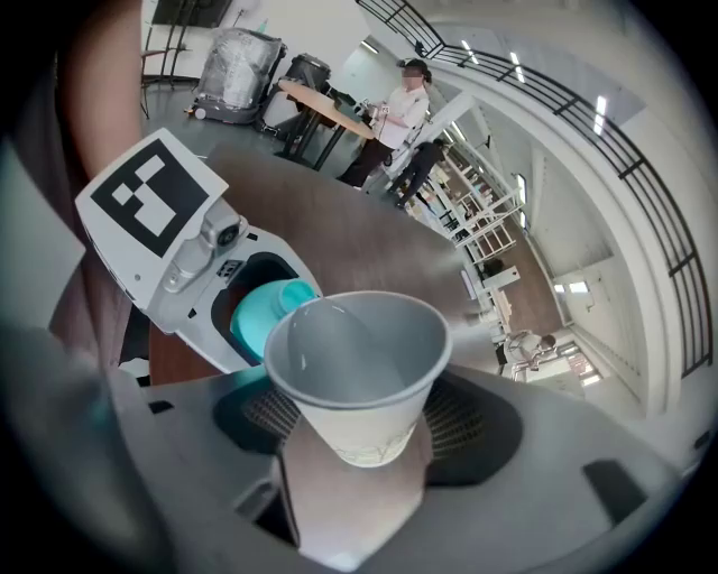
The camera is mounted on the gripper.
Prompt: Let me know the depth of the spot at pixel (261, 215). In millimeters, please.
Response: The spot at pixel (261, 215) sits about 262 millimeters away.

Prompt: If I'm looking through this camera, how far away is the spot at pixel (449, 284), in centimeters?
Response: Looks like 65.1 centimeters.

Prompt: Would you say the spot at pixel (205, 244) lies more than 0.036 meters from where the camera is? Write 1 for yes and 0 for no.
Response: 1

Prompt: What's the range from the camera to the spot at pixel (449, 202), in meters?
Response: About 2.441 meters from the camera.

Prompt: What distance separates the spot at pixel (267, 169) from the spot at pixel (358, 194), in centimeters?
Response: I get 27.5 centimeters.

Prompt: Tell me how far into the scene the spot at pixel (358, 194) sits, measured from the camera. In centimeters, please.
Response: Roughly 49.8 centimeters from the viewpoint.

